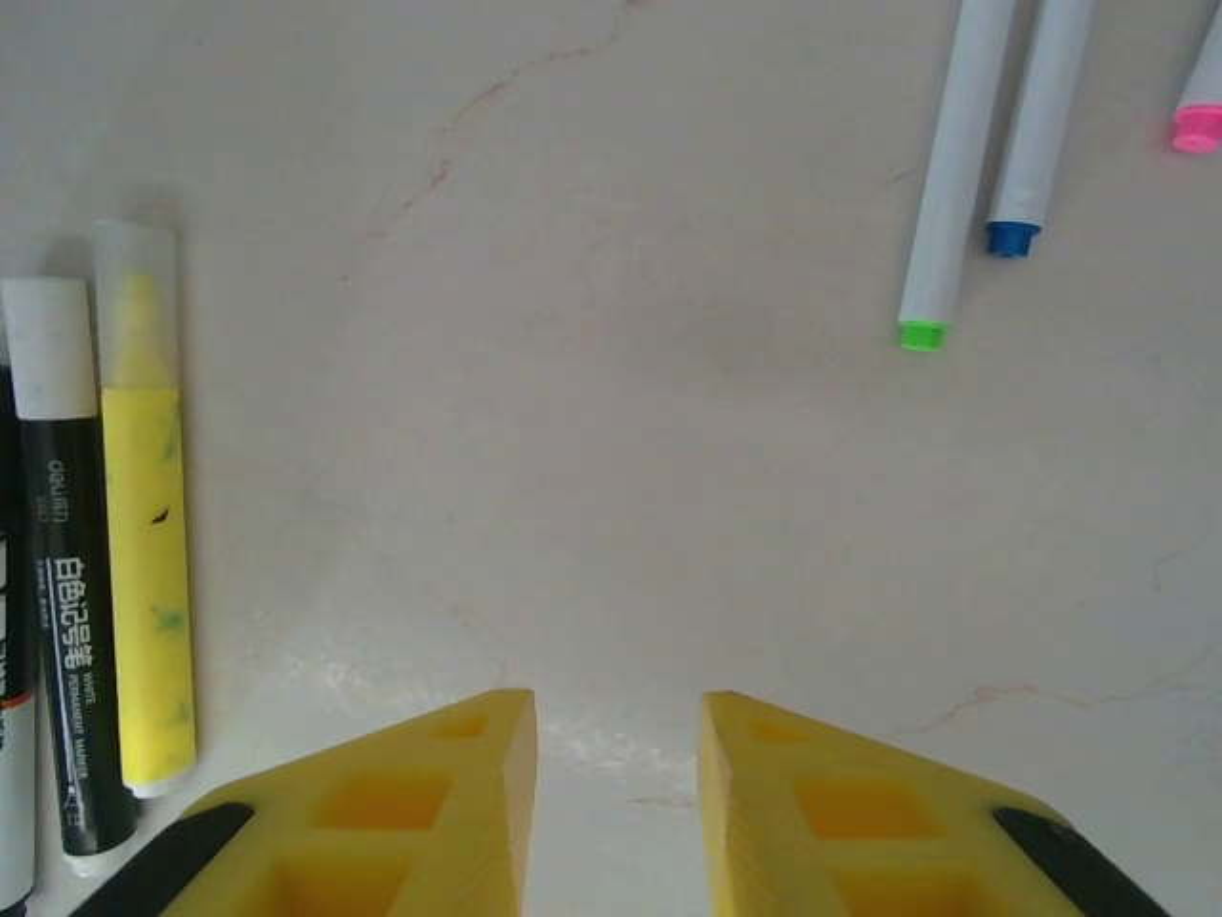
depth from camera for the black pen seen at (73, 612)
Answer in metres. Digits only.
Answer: 0.171
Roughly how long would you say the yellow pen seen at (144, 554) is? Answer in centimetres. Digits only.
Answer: 13.3
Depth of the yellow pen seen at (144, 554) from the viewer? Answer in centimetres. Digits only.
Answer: 16.8
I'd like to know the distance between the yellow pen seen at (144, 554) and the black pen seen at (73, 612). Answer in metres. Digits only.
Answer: 0.023
